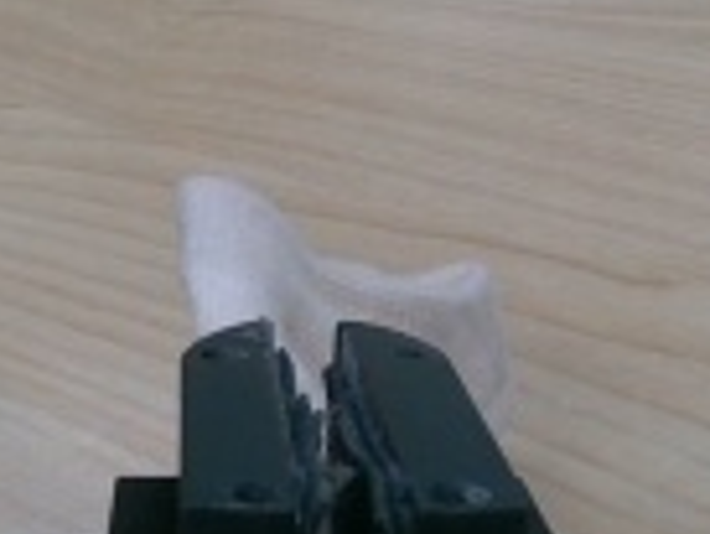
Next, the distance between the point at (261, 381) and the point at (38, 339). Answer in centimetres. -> 13.7 cm
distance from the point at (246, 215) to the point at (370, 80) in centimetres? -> 11.4 cm
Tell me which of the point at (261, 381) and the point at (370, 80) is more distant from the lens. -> The point at (370, 80)
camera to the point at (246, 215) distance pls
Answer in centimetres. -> 16.2 cm
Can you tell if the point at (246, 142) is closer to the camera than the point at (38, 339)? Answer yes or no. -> No
